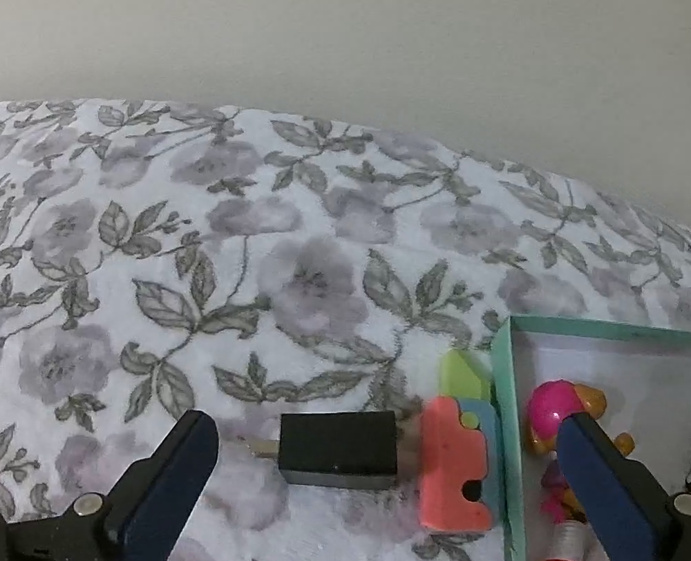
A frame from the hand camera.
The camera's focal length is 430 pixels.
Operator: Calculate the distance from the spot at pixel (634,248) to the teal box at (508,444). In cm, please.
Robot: 25.1
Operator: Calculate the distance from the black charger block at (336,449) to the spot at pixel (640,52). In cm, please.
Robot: 40.0
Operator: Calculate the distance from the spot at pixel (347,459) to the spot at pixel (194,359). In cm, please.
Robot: 11.3
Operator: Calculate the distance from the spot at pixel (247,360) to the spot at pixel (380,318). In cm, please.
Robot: 8.3
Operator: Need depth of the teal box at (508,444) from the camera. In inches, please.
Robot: 7.5
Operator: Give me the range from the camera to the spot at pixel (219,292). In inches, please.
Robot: 10.3
